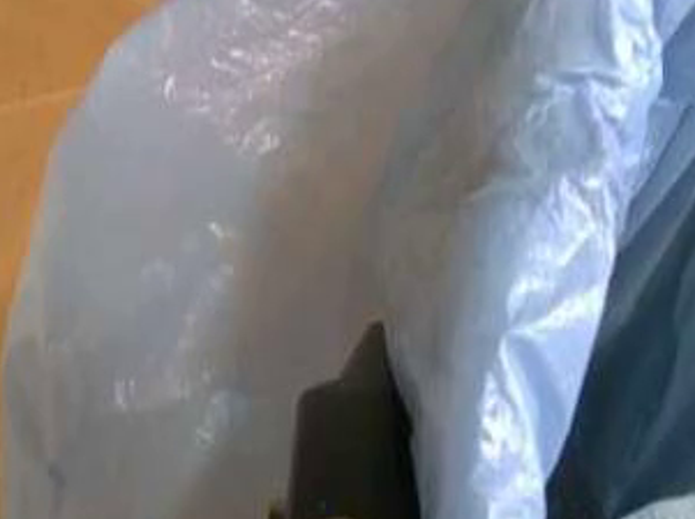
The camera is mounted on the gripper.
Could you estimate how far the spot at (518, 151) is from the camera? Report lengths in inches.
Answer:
roughly 4.3 in
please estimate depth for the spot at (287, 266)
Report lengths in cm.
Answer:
roughly 15.8 cm
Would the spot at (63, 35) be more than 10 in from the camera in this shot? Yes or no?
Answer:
yes
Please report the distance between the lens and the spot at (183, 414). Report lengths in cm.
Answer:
roughly 14.9 cm
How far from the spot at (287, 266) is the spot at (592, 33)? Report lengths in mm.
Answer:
roughly 72 mm
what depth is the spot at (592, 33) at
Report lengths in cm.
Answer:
roughly 11.2 cm
